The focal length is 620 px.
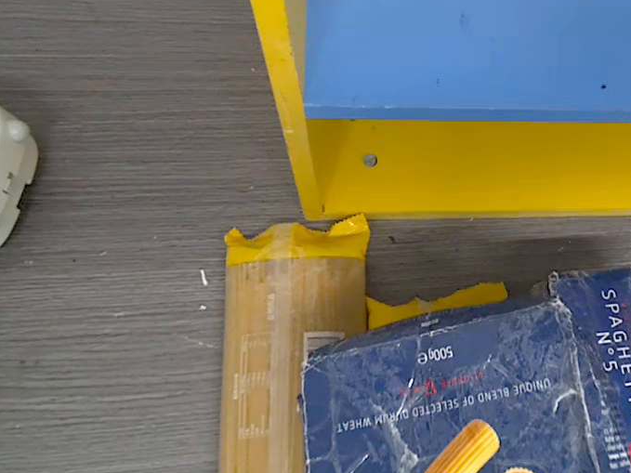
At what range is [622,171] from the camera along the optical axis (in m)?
0.415

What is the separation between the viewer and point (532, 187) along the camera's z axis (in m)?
0.417

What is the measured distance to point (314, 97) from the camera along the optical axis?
302mm

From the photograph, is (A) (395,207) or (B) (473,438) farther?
(A) (395,207)

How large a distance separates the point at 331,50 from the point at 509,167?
0.176 m

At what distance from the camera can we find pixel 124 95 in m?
0.474

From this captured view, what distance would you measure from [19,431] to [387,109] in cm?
27.3

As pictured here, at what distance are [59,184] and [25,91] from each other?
70 mm

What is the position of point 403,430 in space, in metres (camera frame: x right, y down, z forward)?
(0.045, 0.088, 0.307)

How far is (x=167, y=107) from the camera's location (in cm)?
46.9

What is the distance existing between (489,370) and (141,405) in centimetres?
21.6

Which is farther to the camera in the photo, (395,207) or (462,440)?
(395,207)

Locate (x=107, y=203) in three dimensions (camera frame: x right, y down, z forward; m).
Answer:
(-0.125, -0.021, 0.449)

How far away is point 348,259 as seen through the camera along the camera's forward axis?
0.404 metres

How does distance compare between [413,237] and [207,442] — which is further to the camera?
[413,237]

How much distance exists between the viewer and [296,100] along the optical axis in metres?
0.295

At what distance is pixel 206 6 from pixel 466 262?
10.35 inches

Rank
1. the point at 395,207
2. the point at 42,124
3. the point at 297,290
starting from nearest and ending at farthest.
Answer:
the point at 297,290 → the point at 395,207 → the point at 42,124

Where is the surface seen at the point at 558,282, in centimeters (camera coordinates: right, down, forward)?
(14.2, 2.6, 34.4)

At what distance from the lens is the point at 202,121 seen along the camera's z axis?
0.464 meters

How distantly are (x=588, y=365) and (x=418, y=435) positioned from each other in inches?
3.47

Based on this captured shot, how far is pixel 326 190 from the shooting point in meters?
0.428

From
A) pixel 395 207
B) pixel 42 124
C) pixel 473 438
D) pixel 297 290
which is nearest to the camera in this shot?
pixel 473 438
